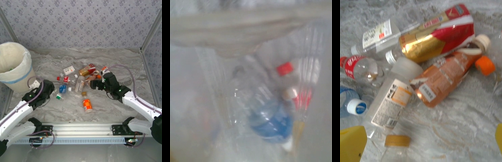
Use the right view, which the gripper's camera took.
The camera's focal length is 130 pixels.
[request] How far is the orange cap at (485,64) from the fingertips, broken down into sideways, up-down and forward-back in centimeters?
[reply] right: 8.9; up: 0.6; forward: 13.0
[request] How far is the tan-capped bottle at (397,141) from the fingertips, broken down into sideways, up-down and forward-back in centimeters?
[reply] left: 5.3; down: 10.6; forward: 8.1
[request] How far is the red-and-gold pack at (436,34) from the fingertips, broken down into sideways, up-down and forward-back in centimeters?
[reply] right: 1.1; up: 4.8; forward: 17.7
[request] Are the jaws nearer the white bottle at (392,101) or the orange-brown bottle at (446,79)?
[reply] orange-brown bottle
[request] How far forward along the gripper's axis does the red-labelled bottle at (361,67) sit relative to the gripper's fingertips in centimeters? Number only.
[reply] 19.2
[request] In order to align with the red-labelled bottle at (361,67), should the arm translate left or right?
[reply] left
